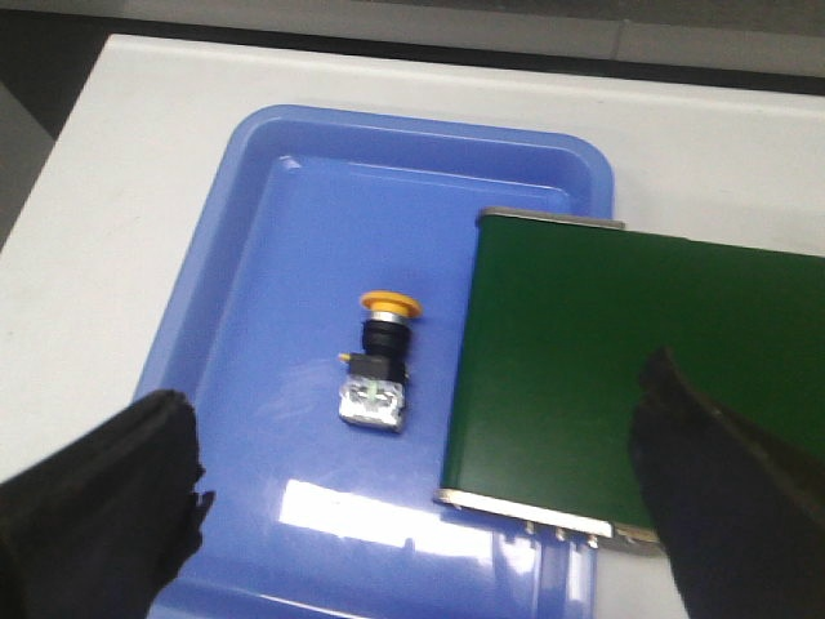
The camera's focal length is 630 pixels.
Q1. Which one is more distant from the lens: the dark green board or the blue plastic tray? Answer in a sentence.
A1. In this photo, of the dark green board and the blue plastic tray, the more distant one is the blue plastic tray.

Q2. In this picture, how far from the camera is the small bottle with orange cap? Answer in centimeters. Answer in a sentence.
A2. Relative to the camera, the small bottle with orange cap sits at a depth of 34.6 cm.

